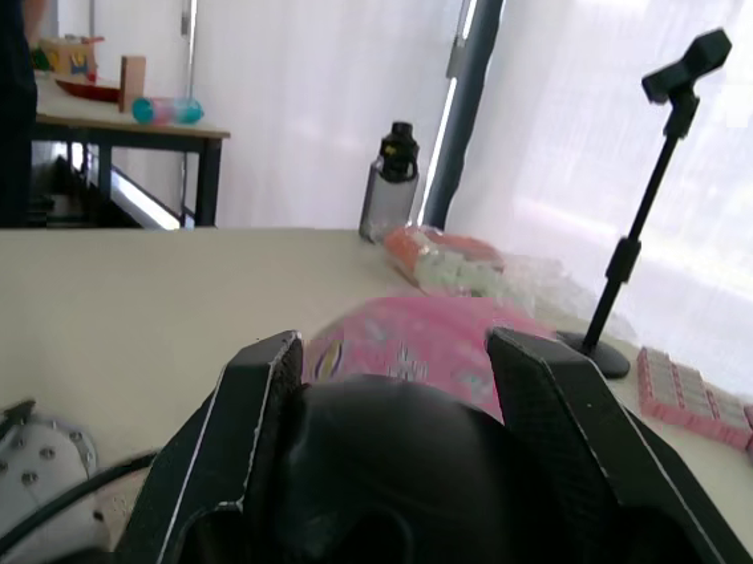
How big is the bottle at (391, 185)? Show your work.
Real span ≈ 21.1 cm
Endpoints: (381, 241), (403, 122)
Apparent span = √((403 - 381)² + (241 - 122)²) = 121 px
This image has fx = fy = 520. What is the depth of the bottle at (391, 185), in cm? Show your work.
Depth = focal length · real span / apparent span = 520 · 21.1 / 121 = 90.7 cm
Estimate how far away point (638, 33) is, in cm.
79.4
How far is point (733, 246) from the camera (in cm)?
71.8
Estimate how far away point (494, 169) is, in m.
1.03
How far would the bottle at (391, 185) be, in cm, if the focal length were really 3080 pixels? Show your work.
Depth = focal length · real span / apparent span = 3080 · 21.1 / 121 = 537.1 cm
